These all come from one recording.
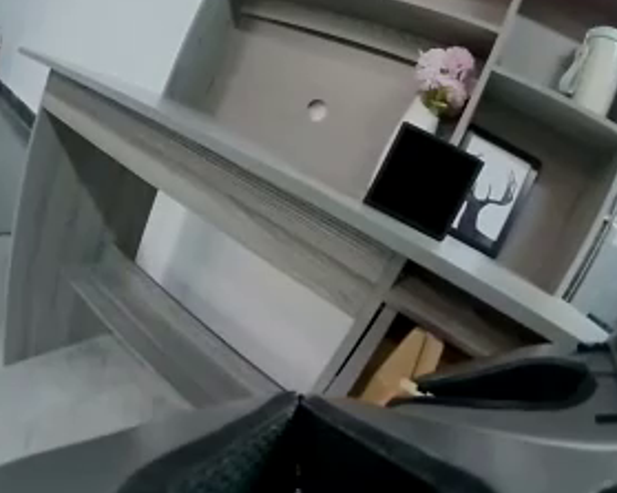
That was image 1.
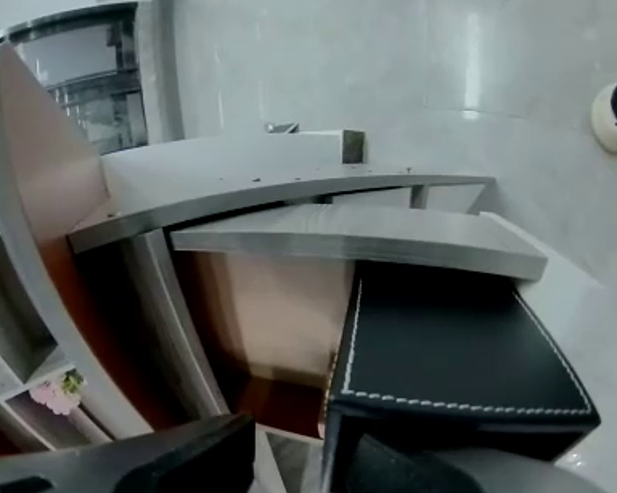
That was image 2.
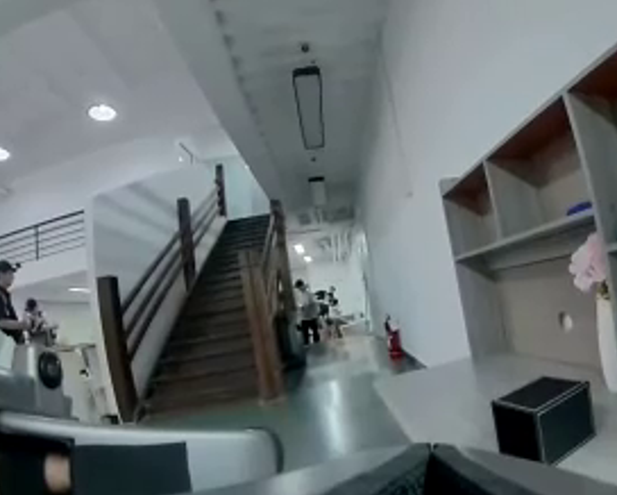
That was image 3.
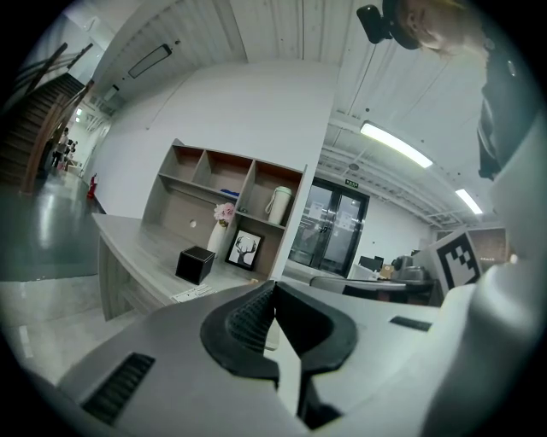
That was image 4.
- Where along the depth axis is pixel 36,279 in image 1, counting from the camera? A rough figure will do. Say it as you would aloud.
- six hundred three millimetres
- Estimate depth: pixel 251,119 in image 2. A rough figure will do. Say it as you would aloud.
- one thousand two hundred fifty-four millimetres
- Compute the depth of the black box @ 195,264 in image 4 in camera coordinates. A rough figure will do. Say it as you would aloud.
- three hundred fifty-four millimetres
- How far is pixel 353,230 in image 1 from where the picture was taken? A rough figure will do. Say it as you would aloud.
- two hundred seventy millimetres
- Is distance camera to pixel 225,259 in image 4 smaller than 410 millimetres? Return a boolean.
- false
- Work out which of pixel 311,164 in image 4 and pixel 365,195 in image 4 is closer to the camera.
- pixel 311,164 in image 4
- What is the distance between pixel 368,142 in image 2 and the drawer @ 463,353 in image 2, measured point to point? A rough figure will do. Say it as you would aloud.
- eight hundred twenty-five millimetres
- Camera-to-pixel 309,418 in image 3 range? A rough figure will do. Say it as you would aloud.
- two thousand ninety-seven millimetres
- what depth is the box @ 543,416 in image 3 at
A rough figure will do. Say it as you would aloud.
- three hundred nine millimetres
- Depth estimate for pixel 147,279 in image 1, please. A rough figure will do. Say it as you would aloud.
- seven hundred four millimetres
